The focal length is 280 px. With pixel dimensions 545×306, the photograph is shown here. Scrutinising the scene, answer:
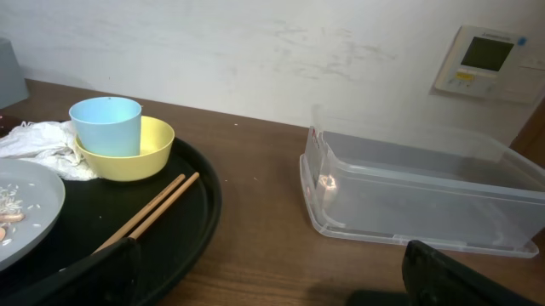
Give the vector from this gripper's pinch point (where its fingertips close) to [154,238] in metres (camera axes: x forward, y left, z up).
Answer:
(0.196, 0.122, -0.057)

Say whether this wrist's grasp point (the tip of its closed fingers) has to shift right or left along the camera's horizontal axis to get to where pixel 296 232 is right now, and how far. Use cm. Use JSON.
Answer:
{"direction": "right", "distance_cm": 3.3}

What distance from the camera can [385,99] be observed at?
597 millimetres

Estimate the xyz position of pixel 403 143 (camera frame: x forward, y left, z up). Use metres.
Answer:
(0.485, -0.235, 0.015)

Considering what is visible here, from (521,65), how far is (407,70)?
0.727 feet

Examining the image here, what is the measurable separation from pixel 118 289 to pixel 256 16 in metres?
0.534

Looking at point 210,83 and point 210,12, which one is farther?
point 210,83

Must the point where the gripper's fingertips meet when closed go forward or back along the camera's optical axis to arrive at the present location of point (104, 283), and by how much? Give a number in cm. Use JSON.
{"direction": "back", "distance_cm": 1.9}

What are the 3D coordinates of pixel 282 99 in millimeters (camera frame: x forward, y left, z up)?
(602, -27, 115)

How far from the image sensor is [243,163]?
456mm

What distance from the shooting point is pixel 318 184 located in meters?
0.340

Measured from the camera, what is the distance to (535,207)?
32.2cm

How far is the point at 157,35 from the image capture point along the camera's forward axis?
1.788ft

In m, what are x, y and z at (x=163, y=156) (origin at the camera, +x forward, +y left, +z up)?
(0.368, 0.141, -0.006)

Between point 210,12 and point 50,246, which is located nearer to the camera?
point 50,246

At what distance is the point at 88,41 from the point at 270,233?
0.538 m

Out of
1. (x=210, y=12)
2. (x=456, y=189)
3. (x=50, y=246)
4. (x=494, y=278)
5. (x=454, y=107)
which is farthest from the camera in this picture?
(x=454, y=107)

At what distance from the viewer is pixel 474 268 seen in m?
0.337

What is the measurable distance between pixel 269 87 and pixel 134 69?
28.8 centimetres

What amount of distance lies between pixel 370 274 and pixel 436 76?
1.506 ft

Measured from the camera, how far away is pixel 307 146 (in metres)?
0.420

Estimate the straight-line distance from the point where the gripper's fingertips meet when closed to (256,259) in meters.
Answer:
0.215

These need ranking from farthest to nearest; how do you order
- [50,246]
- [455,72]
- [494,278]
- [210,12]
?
1. [455,72]
2. [210,12]
3. [494,278]
4. [50,246]

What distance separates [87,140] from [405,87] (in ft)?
1.895

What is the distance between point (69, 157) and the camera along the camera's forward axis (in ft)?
1.138

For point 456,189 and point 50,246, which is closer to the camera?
point 50,246

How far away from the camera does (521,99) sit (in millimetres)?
583
